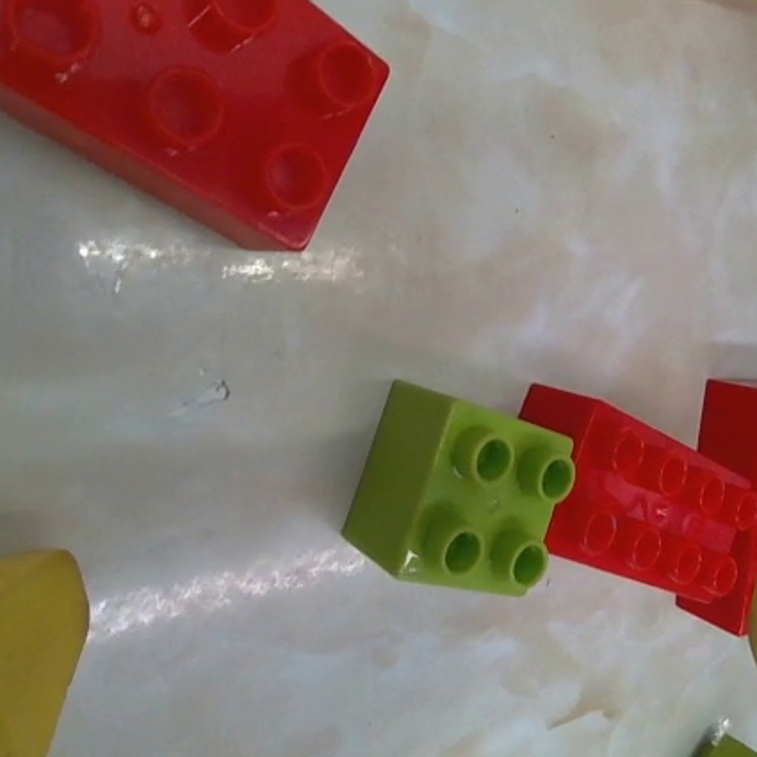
If the photo is flipped horizontally, on which side of the larger red lego at (651, 515) would the square lime brick at (462, 488) appear: left or right?
(A) left (B) right
(B) right
If the larger red lego at (651, 515) is towed to the right on screen, is it being pulled toward the square lime brick at (462, 488)?
(A) yes (B) no
(B) no
